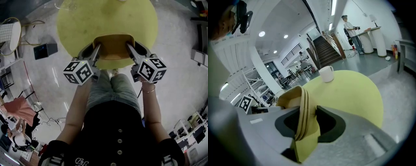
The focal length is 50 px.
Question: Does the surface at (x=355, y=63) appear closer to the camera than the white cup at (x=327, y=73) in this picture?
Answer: No

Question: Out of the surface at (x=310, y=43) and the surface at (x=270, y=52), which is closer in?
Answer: The surface at (x=310, y=43)

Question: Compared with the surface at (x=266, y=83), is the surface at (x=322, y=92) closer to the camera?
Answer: Yes

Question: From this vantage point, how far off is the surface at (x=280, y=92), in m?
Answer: 1.41 m

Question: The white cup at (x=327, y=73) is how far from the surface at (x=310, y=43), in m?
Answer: 4.05 m

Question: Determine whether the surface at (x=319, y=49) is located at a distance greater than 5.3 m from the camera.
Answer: No

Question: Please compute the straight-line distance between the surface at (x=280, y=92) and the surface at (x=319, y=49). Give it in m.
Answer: 3.65 m

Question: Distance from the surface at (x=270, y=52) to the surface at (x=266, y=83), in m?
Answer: 6.56 m

